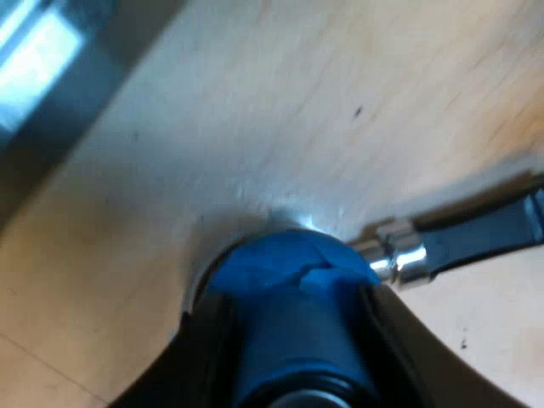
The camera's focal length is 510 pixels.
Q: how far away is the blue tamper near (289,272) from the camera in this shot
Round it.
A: 0.12 m.
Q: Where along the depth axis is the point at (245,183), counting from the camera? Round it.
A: 0.20 m.
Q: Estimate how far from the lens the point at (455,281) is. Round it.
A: 0.22 m.
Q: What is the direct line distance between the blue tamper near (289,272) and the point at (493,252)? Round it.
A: 0.11 m.
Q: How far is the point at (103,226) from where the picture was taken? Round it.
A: 0.19 m.
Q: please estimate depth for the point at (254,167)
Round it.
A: 0.20 m.
